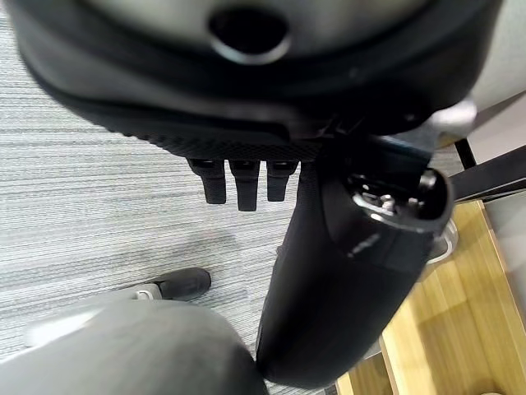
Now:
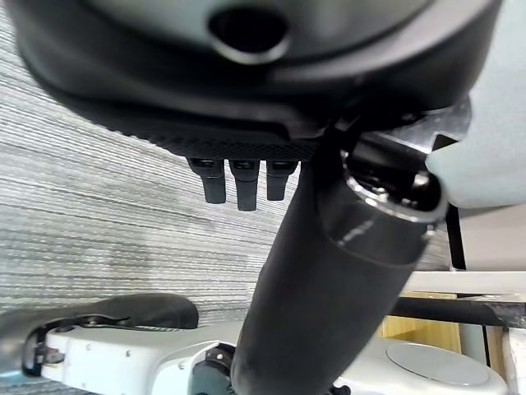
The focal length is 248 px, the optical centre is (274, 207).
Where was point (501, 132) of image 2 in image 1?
hidden
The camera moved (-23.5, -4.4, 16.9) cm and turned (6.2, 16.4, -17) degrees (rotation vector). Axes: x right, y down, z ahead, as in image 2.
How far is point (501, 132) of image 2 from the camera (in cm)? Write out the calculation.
Same point in image 1: hidden, so can't triangulate
Depth by eye ≈ 44.4 cm
